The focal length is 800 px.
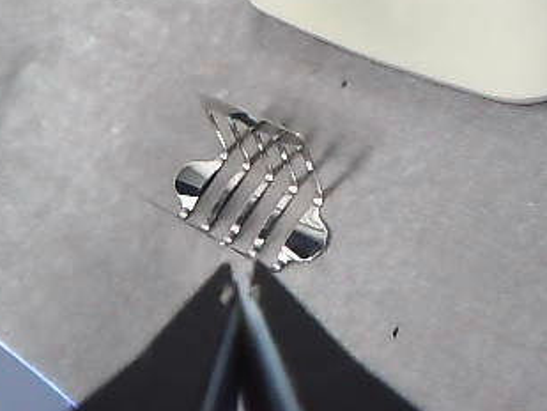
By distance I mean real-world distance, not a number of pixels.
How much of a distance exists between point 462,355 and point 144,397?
358 millimetres

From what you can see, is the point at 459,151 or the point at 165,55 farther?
the point at 165,55

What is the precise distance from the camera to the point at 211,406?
0.307 feet

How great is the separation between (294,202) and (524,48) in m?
0.162

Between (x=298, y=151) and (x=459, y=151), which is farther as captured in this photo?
(x=298, y=151)

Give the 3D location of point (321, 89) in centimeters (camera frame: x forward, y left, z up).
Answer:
(51.5, -3.1, 7.5)

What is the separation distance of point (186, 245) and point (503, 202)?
19.0cm

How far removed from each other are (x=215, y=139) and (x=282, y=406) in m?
0.440

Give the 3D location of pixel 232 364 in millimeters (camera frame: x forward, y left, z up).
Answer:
(110, 6, -21)

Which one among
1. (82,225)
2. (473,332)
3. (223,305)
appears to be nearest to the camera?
(223,305)

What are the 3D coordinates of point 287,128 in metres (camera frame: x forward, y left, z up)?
(0.513, -0.009, 0.050)

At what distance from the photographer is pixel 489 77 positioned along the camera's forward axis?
436mm

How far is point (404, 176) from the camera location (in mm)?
473

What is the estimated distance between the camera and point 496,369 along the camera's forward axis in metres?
0.416

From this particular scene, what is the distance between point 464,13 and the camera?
38.7 centimetres

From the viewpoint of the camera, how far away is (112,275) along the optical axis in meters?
0.508

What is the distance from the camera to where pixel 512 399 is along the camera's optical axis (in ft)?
1.341

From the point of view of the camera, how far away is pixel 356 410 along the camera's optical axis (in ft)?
0.286

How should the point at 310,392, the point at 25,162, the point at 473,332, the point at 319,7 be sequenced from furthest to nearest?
1. the point at 25,162
2. the point at 319,7
3. the point at 473,332
4. the point at 310,392

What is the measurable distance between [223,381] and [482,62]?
0.356 metres

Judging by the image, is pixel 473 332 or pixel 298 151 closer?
pixel 473 332

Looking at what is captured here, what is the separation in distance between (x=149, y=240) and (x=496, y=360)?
0.220 meters

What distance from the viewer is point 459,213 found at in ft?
1.490
